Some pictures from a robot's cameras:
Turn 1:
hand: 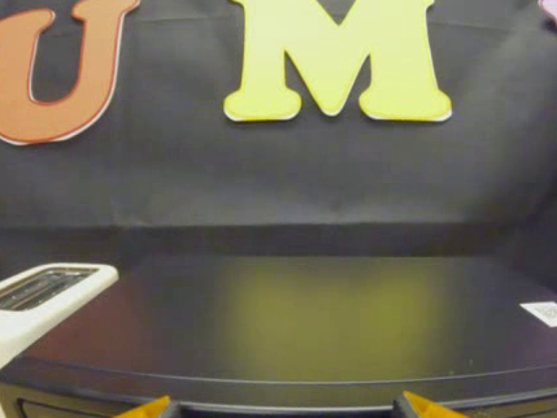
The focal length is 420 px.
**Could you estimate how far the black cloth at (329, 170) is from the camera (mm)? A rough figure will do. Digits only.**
587

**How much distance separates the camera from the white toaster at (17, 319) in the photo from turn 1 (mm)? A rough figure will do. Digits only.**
266

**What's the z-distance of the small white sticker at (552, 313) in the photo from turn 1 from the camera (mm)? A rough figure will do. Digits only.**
203

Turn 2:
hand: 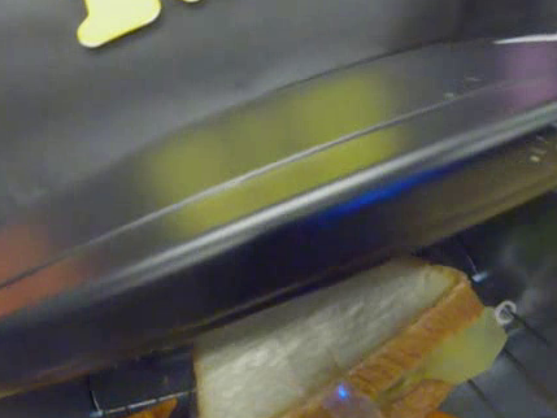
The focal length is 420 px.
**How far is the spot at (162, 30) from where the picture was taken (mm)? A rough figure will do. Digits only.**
462

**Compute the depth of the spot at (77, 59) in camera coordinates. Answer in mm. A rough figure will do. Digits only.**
451

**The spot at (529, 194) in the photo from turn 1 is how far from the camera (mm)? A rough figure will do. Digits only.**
575

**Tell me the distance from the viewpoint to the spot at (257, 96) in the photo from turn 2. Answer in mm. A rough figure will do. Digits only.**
487

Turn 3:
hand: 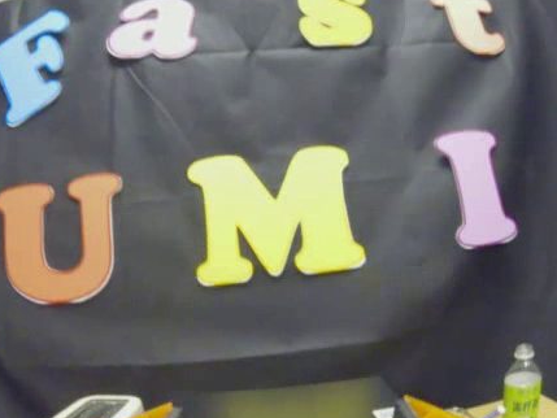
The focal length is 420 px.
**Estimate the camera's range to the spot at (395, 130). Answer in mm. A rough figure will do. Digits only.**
925

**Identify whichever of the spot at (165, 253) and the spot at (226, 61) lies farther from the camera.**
spot at (226, 61)

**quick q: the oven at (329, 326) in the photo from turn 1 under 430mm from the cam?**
Yes

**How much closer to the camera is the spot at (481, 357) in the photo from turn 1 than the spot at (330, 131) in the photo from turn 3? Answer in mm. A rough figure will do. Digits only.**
762

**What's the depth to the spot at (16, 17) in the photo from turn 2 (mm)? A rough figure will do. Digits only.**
423

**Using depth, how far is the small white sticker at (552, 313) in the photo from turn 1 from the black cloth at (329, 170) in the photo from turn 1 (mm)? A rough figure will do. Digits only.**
417

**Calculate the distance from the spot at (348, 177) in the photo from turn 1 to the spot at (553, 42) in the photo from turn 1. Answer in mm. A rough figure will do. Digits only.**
490

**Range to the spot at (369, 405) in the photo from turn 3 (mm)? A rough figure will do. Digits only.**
451

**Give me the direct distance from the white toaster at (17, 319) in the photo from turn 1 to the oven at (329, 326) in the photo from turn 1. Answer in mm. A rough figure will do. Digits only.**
238

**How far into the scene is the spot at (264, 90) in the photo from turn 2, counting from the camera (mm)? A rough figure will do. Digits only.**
487

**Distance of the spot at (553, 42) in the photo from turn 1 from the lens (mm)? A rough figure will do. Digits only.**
563

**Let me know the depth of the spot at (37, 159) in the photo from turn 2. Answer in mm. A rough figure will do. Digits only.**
456

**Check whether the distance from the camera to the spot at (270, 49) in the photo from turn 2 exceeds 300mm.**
Yes

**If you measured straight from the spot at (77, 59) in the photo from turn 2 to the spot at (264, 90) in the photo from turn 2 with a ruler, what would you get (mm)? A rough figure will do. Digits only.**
244

